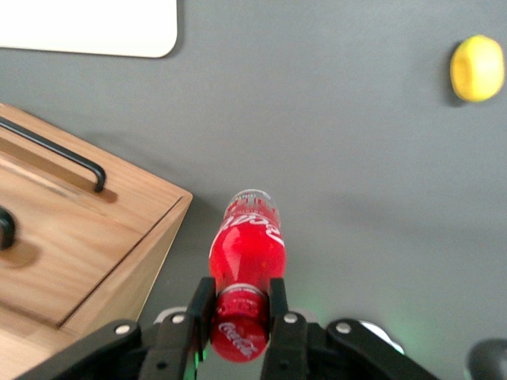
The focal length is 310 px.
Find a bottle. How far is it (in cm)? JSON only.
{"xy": [245, 245], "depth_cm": 18.4}
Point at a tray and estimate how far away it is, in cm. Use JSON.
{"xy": [95, 28], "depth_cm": 43.5}
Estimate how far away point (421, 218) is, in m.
0.517
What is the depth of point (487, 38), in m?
0.391
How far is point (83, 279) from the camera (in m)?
0.270
